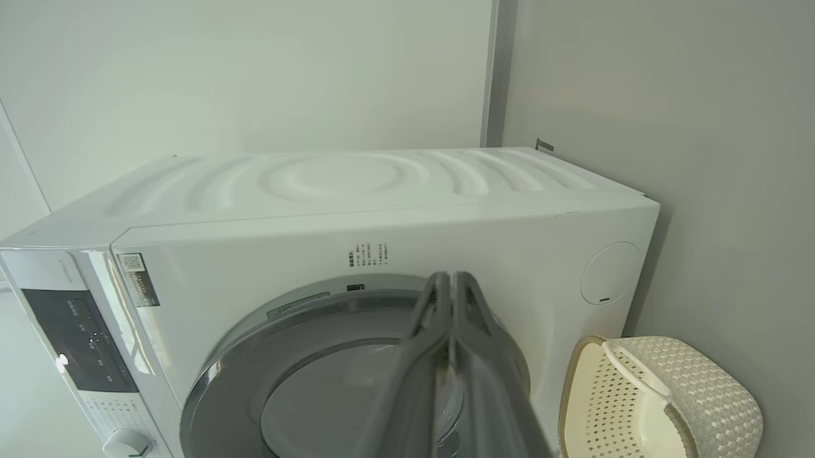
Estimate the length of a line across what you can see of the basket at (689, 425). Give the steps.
Real span ~ 26.7 cm
Edge pixels: (559, 425), (761, 425)
Apparent span = 761 - 559 = 202 px
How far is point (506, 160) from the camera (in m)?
0.684
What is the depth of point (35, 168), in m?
0.730
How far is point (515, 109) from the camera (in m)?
0.923
